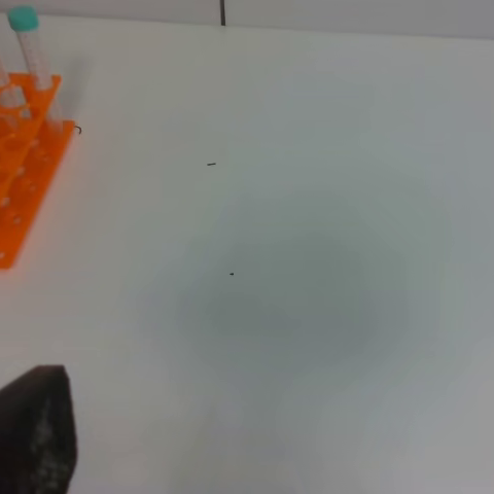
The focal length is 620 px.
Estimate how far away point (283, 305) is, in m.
0.45
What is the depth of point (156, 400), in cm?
40.1
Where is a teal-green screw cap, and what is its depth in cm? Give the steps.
Pixel: (22, 18)
Opposite edges: (9, 21), (36, 15)
Size in the image = sqrt((36 - 9)^2 + (21 - 15)^2) = 28 px
Actual size ≈ 2.1 cm
Depth = focal length * actual size / size in the image = 620 * 2.1 / 28 = 46.5 cm
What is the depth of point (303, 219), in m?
0.51
